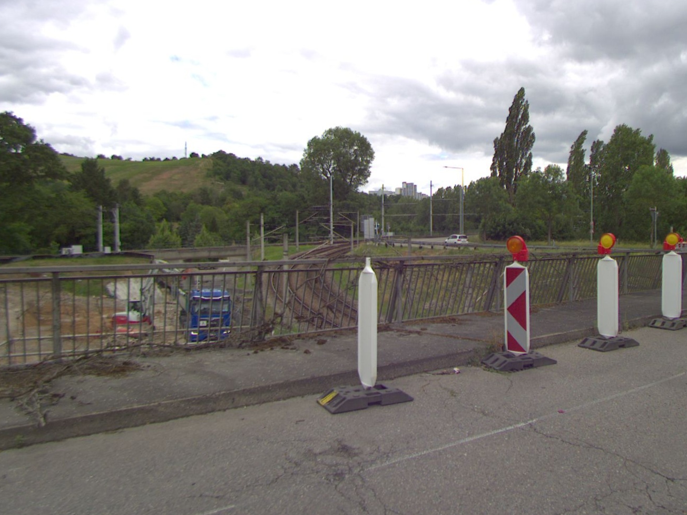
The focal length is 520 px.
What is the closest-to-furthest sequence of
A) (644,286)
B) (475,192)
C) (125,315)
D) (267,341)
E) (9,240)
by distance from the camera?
(644,286) < (267,341) < (125,315) < (475,192) < (9,240)

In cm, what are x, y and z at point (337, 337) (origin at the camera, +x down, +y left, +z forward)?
(474, 24, 3275)

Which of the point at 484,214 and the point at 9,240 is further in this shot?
the point at 9,240

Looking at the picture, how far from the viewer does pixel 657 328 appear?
29.3 feet

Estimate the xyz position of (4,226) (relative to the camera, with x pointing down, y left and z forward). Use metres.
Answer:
(-4.50, 48.76, 81.23)

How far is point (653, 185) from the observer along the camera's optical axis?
51.4 m

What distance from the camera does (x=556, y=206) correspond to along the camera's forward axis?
64946 millimetres

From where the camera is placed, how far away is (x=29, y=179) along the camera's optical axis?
264ft

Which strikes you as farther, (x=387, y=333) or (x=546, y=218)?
(x=546, y=218)

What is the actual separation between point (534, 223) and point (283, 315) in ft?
248

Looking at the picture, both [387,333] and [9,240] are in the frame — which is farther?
[9,240]

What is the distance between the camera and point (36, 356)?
1272 inches

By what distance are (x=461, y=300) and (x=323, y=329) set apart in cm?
2636

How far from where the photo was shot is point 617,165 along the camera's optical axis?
75.3 m

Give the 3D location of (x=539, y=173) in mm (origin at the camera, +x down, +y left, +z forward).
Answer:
(-9544, -23303, 59525)

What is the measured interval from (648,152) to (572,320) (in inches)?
3151

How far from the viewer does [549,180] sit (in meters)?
60.6

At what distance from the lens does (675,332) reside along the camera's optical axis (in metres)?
7.82

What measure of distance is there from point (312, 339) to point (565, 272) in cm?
2318

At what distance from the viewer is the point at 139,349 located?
36313 millimetres

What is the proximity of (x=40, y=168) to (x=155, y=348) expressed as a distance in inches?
1952

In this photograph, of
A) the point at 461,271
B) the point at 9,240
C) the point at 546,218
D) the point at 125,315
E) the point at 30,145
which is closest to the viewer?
the point at 461,271

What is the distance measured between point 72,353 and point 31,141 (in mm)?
52497
